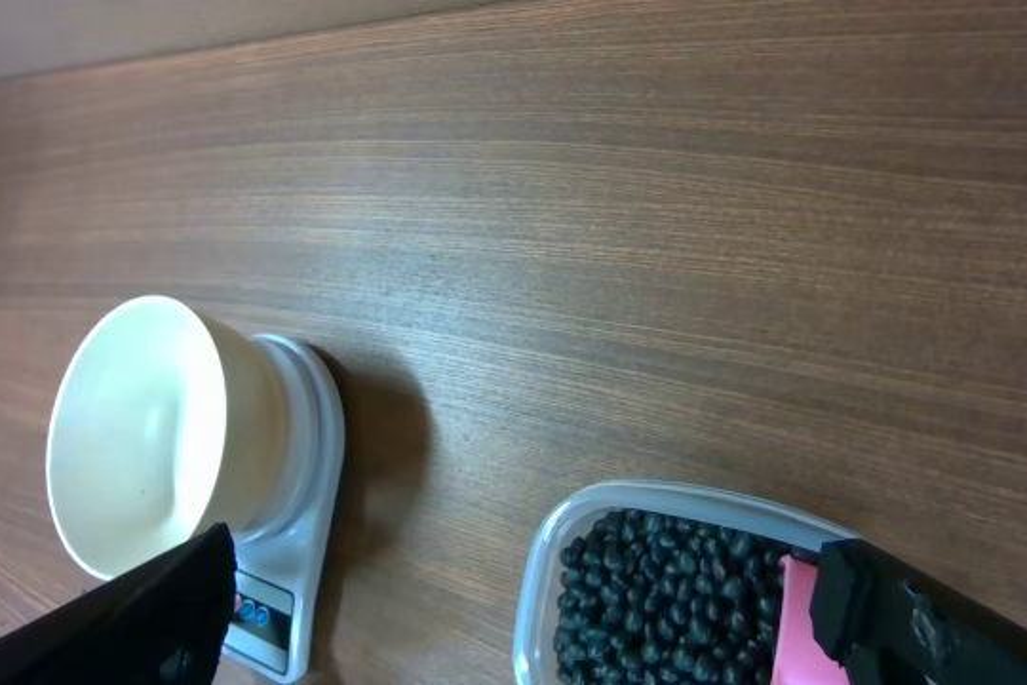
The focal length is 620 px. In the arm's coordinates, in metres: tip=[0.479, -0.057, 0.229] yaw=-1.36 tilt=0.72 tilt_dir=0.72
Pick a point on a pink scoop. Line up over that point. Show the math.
Pink scoop: pixel (795, 636)
Going straight down, the gripper lands at: (700, 499)
Error right in the image ~ 0.034 m
Error up in the image ~ -0.046 m
Image right, in the arm's axes = (cos(yaw), sin(yaw)) = (cos(-1.36), sin(-1.36)) = (0.209, -0.978)
Image up, in the arm's axes = (-sin(yaw), cos(yaw)) = (0.978, 0.209)
Move = error right * image right + error up * image up = 0.034 * (0.209, -0.978) + (-0.046) * (0.978, 0.209) = (-0.038, -0.043) m
Target = tip + move = (0.479, -0.057) + (-0.038, -0.043) = (0.441, -0.100) m
Length of the move = sqrt((-0.038)**2 + (-0.043)**2) = 0.057 m
Lined up before moving (within 0.02 m)? 0.057 >= 0.02, so no
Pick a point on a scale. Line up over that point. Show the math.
Scale: pixel (284, 539)
Going straight down, the gripper lands at: (700, 499)
Error right in the image ~ -0.273 m
Error up in the image ~ -0.039 m
Image right, in the arm's axes = (cos(yaw), sin(yaw)) = (cos(-1.36), sin(-1.36)) = (0.209, -0.978)
Image up, in the arm's axes = (-sin(yaw), cos(yaw)) = (0.978, 0.209)
Move = error right * image right + error up * image up = -0.273 * (0.209, -0.978) + (-0.039) * (0.978, 0.209) = (-0.095, 0.259) m
Target = tip + move = (0.479, -0.057) + (-0.095, 0.259) = (0.384, 0.202) m
Length of the move = sqrt((-0.095)**2 + 0.259**2) = 0.276 m
Lined up before moving (within 0.02 m)? 0.276 >= 0.02, so no
